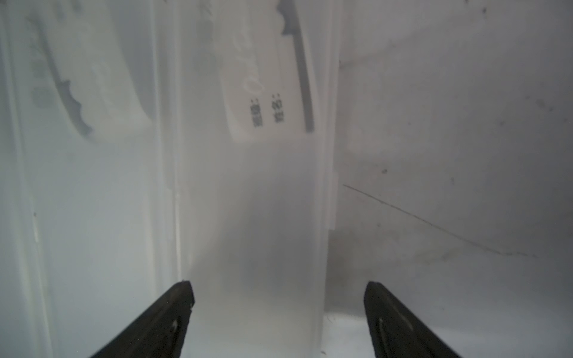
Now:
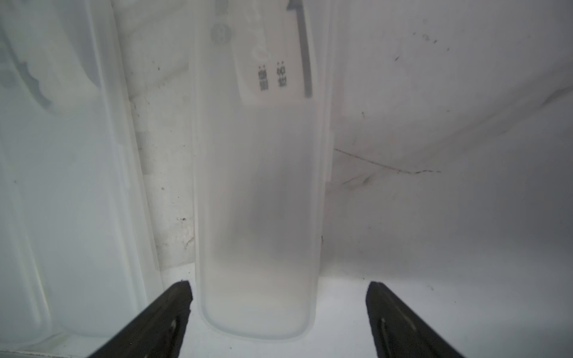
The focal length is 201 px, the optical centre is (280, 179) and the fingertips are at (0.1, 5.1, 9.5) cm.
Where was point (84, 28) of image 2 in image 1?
[144, 50]
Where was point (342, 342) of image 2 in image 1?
out of view
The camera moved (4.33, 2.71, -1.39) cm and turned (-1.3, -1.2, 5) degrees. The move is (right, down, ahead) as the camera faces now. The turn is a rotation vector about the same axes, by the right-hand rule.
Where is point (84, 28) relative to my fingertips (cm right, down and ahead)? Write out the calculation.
In image 1: (144, 50)
Lens distortion: small
Corrected for the turn = (144, 50) rotated by (1.3, 1.2, -5) degrees = (137, 58)
Shift in x = 137 - 84 = 53 px
Pixels from centre = 137 - 280 = -143 px
Depth = (focal length * move right - pixels from centre * move ahead) / shift = (201 * 4.33 - (-143) * (-1.39)) / 53 = (870.33 - 198.77) / 53 = 671.56 / 53 = 12.7 cm
Right of the camera ≈ -12.5 cm
Down from the camera ≈ -8.9 cm
Offset = (right, down, depth) - fingertips = (-12.5, -8.9, 12.7) - (0.1, 5.1, 9.5) = (-12.6, -14.0, 3.2) cm
If I closed now, would that point be between the fingertips? no
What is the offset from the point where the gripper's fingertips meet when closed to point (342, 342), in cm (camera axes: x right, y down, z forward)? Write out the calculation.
In image 1: out of view, so can't triangulate
Depth ≈ 13.9 cm
Right of the camera ≈ 4.3 cm
Down from the camera ≈ 10.6 cm
Offset = (right, down, depth) - fingertips = (4.3, 10.6, 13.9) - (0.1, 5.1, 9.5) = (4.2, 5.5, 4.4) cm
If I closed now, would that point be between the fingertips? no
